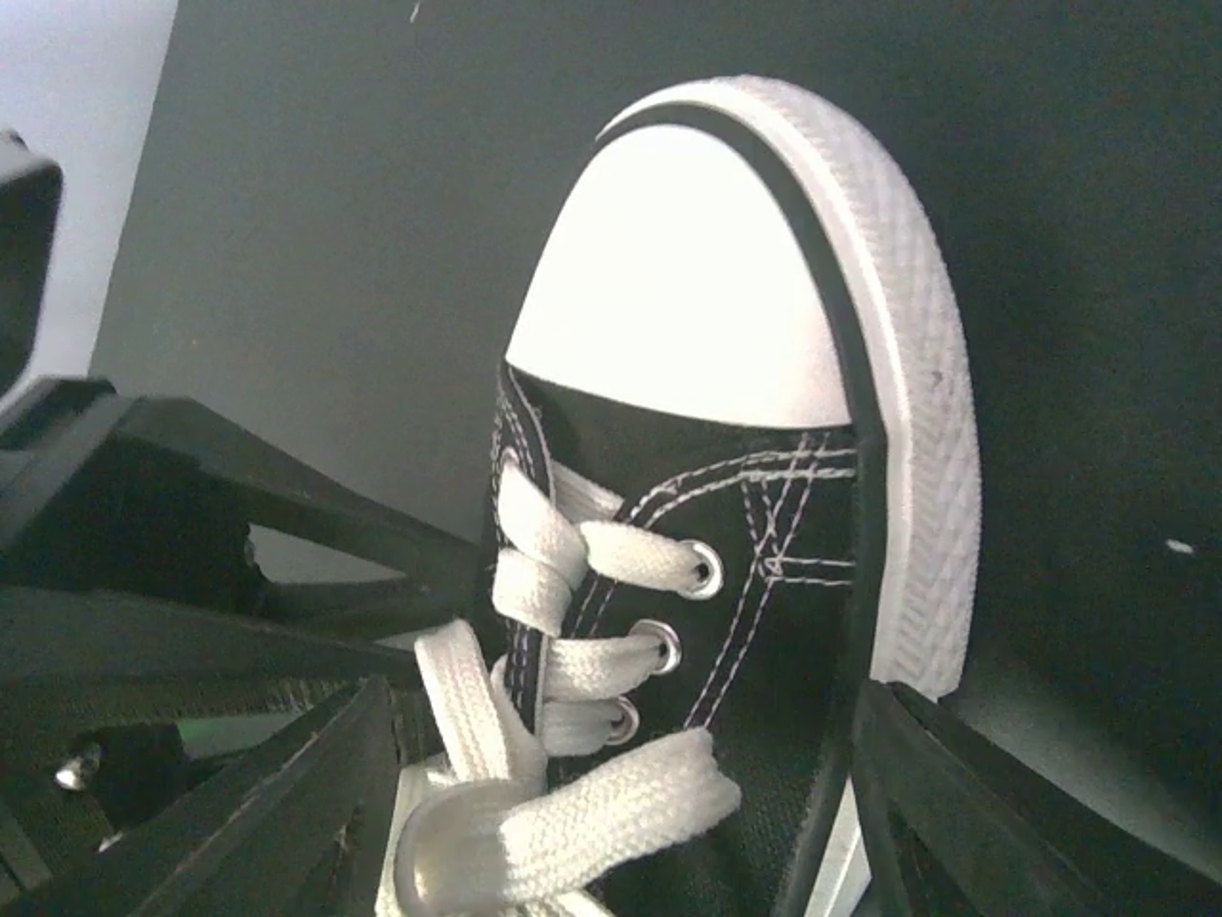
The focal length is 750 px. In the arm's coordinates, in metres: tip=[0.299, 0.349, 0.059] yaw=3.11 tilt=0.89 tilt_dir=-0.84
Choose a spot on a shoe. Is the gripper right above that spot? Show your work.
Shoe: pixel (736, 516)
Going straight down, the gripper lands at: (723, 697)
Offset right in the image ≈ 0.007 m
Offset up in the image ≈ 0.026 m
Image right, in the arm's axes = (cos(yaw), sin(yaw)) = (cos(3.11), sin(3.11)) = (-1.000, 0.032)
Image up, in the arm's axes = (-sin(yaw), cos(yaw)) = (-0.032, -1.000)
Move = offset right · image right + offset up · image up = 0.007 · (-1.000, 0.032) + 0.026 · (-0.032, -1.000) = (-0.008, -0.026) m
New position = tip + move = (0.299, 0.349) + (-0.008, -0.026) = (0.291, 0.323) m
Distance to move = √((-0.008)² + (-0.026)²) = 0.027 m
Lined up (within 0.02 m)? 0.027 ≥ 0.02, so no
